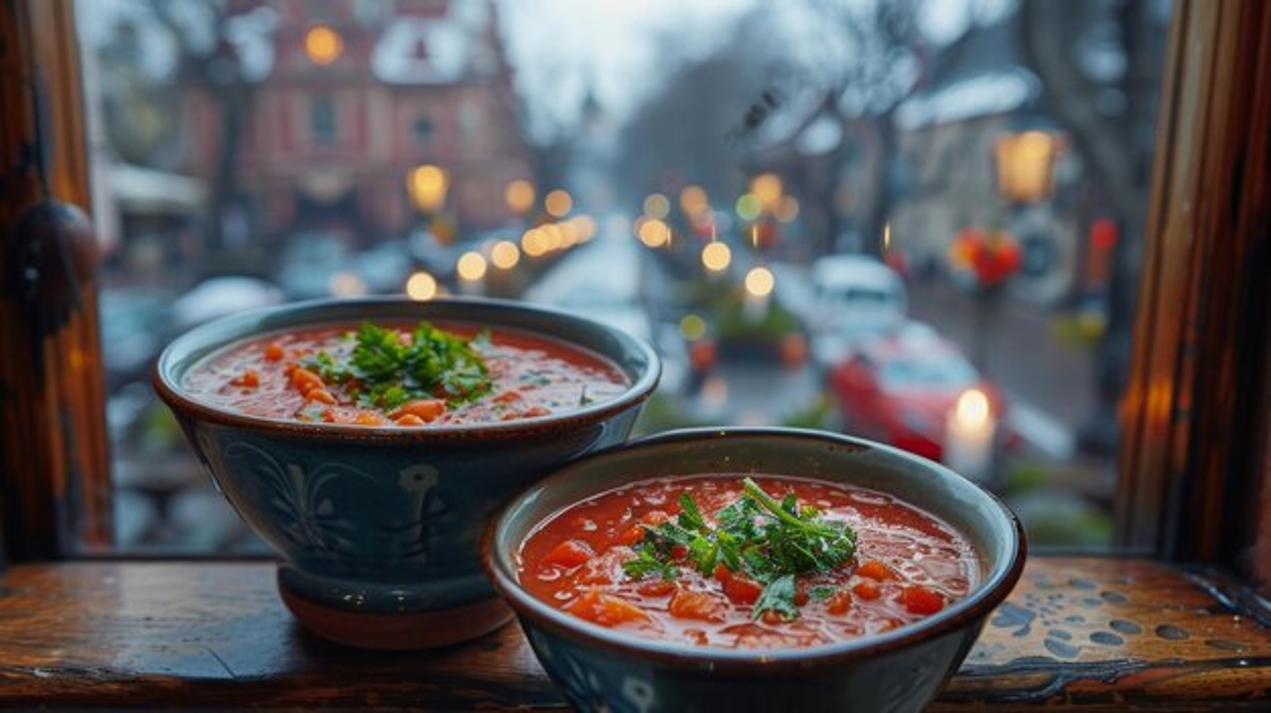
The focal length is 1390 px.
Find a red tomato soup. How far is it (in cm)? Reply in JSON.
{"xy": [738, 602], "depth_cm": 38.1}
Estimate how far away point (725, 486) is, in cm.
45.9
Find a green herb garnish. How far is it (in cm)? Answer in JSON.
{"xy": [750, 545], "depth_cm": 40.3}
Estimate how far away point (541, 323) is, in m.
0.58
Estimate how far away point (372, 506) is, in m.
0.43
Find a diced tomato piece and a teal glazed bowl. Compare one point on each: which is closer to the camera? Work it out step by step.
Diced tomato piece: pixel (606, 608), depth ≈ 37.4 cm
Teal glazed bowl: pixel (390, 482), depth ≈ 41.9 cm
Depths: 37.4 < 41.9
Answer: diced tomato piece
